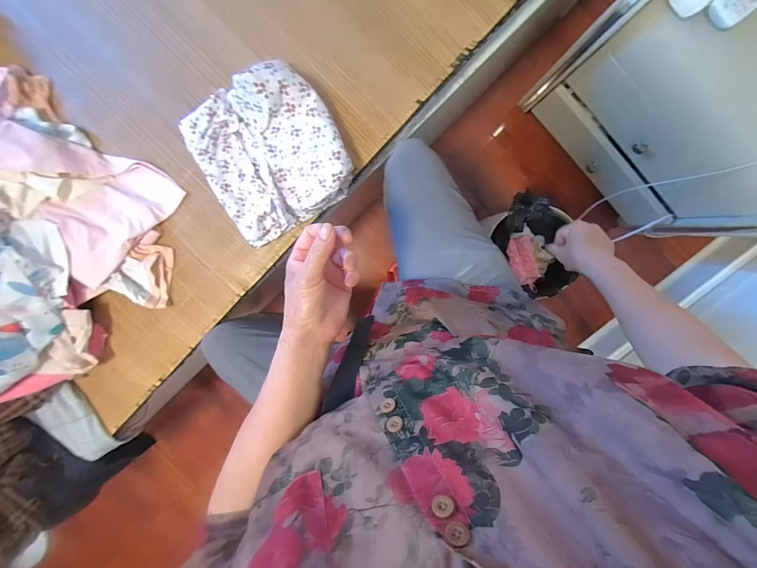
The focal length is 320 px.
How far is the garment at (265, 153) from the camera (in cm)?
52.5
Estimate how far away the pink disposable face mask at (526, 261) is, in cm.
76.6
